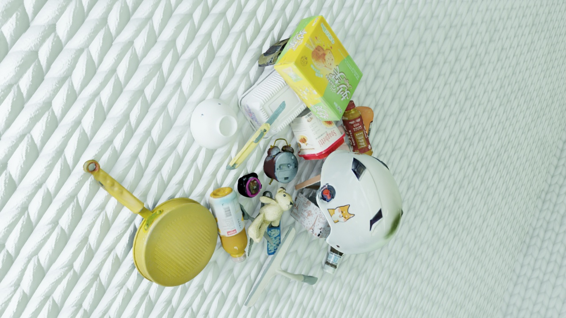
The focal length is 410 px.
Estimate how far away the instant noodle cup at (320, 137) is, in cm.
109.3
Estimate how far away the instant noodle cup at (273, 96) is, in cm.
100.8
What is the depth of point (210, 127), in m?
0.885
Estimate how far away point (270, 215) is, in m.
0.986
